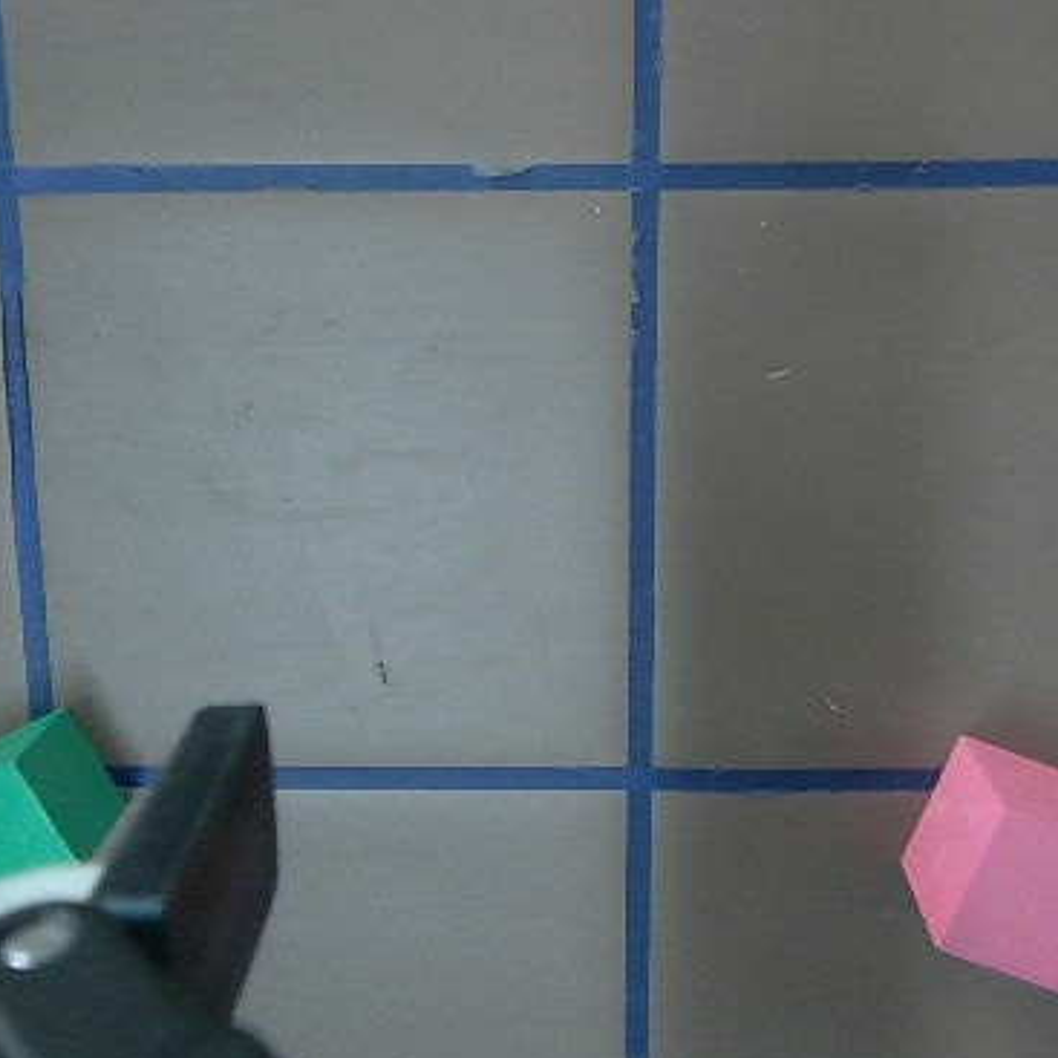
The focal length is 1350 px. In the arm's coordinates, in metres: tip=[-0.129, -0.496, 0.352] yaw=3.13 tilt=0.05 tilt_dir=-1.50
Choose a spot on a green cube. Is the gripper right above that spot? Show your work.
Green cube: at (18, 797)
Spot straight below the gripper: (633, 356)
Gap right in the image ≈ -0.223 m
Gap up in the image ≈ -0.148 m
Image right, in the arm's axes = (cos(yaw), sin(yaw)) = (cos(3.13), sin(3.13)) = (-1.000, 0.012)
Image up, in the arm's axes = (-sin(yaw), cos(yaw)) = (-0.012, -1.000)
Move = gap right · image right + gap up · image up = -0.223 · (-1.000, 0.012) + (-0.148) · (-0.012, -1.000) = (0.225, 0.145) m
Target = tip + move = (-0.129, -0.496) + (0.225, 0.145) = (0.096, -0.351) m
Distance to move = √(0.225² + 0.145²) = 0.268 m
Lined up (within 0.02 m)? 0.268 ≥ 0.02, so no
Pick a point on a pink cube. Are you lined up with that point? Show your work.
Pink cube: at (1010, 869)
Spot straight below the gripper: (633, 356)
Gap right in the image ≈ 0.127 m
Gap up in the image ≈ -0.174 m
Image right, in the arm's axes = (cos(yaw), sin(yaw)) = (cos(3.13), sin(3.13)) = (-1.000, 0.012)
Image up, in the arm's axes = (-sin(yaw), cos(yaw)) = (-0.012, -1.000)
Move = gap right · image right + gap up · image up = 0.127 · (-1.000, 0.012) + (-0.174) · (-0.012, -1.000) = (-0.125, 0.176) m
Target = tip + move = (-0.129, -0.496) + (-0.125, 0.176) = (-0.254, -0.320) m
Distance to move = √((-0.125)² + 0.176²) = 0.216 m
Lined up (within 0.02 m)? 0.216 ≥ 0.02, so no
